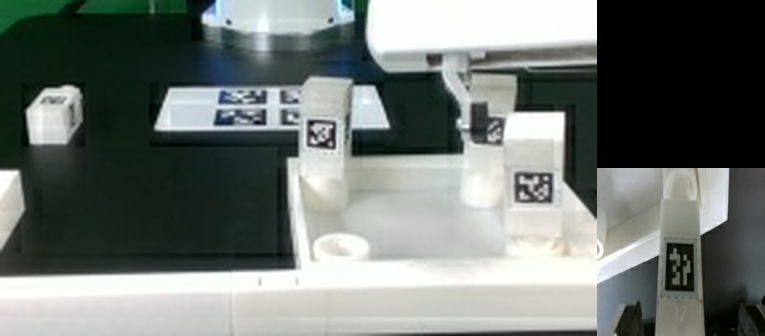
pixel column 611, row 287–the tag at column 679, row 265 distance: 23.5 centimeters
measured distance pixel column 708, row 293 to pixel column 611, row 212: 26.4 centimeters
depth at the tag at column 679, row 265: 8.9 centimeters
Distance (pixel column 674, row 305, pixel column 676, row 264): 1.7 centimeters
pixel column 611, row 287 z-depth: 26.2 centimeters
